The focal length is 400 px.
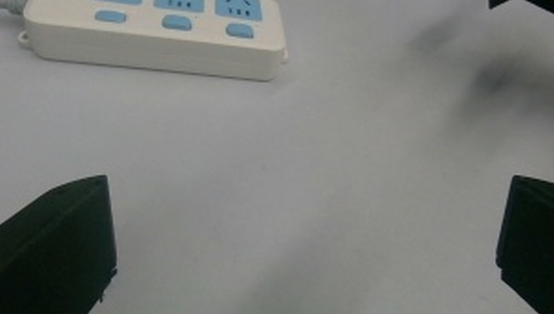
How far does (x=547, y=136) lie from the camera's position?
32.7 cm

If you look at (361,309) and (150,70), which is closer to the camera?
(361,309)

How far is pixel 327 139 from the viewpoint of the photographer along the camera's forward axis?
26.7 centimetres

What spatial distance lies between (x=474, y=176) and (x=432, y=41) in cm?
16.4

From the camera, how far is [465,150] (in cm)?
29.1

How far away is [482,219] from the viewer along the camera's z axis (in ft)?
0.827

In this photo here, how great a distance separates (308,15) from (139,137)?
20.7cm

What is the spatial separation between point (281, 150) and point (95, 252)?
7.04 inches

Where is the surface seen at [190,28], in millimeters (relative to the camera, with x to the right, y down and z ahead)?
(-57, -84, 259)

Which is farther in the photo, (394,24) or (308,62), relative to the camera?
(394,24)

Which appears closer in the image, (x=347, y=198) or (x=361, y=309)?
(x=361, y=309)

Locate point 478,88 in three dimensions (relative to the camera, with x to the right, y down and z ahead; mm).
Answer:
(176, -60, 348)

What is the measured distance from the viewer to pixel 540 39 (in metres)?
0.437

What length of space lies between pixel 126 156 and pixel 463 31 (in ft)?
1.169

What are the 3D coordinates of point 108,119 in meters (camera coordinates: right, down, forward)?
(-0.101, -0.022, 0.236)

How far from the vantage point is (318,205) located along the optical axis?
0.231 meters

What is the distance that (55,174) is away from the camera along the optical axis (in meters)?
0.205

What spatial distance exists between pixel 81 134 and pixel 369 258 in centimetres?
17.7

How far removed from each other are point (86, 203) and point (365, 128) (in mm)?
231

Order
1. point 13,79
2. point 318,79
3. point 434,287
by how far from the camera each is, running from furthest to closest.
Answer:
1. point 318,79
2. point 13,79
3. point 434,287

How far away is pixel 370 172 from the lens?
0.257 metres

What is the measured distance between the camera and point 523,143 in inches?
12.36

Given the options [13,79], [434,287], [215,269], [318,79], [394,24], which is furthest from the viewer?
[394,24]
